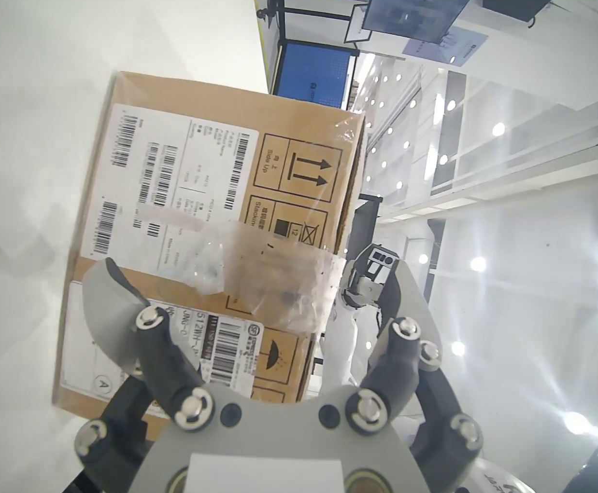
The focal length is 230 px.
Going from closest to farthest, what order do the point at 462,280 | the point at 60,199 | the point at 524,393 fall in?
the point at 60,199 < the point at 524,393 < the point at 462,280

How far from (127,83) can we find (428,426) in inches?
8.98

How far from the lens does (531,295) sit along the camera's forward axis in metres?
3.654

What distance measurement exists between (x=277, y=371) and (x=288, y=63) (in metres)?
4.046

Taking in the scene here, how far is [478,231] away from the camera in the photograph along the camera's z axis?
4.469m

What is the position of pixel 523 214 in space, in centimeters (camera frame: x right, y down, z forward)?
(381.2, -53.9, 396.1)

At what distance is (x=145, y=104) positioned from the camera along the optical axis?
0.442 ft

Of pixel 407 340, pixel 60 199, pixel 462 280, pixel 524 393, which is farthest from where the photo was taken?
pixel 462 280

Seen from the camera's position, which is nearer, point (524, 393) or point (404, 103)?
point (524, 393)

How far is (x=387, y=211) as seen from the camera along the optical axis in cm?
537.3

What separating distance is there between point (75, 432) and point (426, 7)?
3.356 m

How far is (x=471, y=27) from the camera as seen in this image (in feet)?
8.479

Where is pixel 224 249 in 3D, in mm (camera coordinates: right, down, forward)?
(-44, 2, 135)

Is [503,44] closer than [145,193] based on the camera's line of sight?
No

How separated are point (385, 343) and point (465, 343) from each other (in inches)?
214.06

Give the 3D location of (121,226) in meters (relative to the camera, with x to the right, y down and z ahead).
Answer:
(-0.109, -0.012, 0.132)

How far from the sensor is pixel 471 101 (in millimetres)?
4074

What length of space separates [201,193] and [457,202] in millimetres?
5421

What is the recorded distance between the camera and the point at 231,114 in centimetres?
13.8

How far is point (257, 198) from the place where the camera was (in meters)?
0.137

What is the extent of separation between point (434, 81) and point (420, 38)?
7.844 ft

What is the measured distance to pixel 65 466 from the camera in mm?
140
